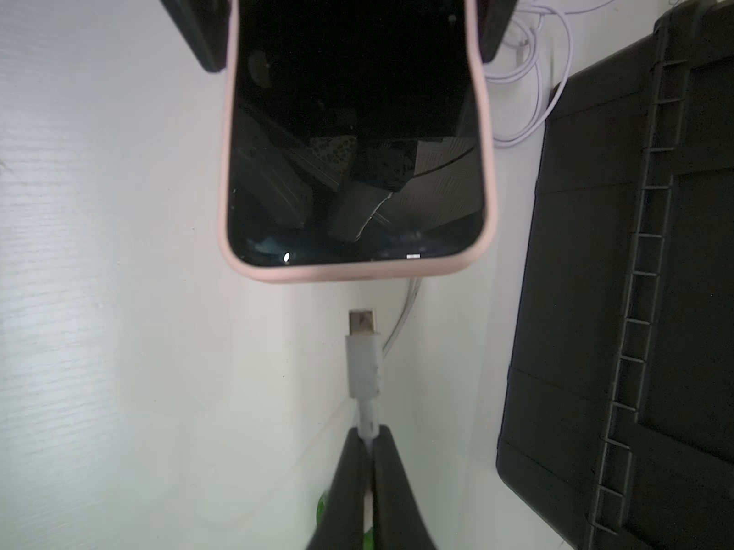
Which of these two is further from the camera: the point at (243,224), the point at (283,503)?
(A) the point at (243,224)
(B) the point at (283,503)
B
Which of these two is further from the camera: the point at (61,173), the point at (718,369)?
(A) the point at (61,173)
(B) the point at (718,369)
B
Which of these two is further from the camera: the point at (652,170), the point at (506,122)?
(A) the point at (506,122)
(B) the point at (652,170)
A
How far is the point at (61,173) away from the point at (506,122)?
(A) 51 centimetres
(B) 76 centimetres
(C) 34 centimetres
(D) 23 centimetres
C
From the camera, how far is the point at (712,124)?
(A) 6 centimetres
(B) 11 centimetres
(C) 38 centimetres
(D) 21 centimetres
D
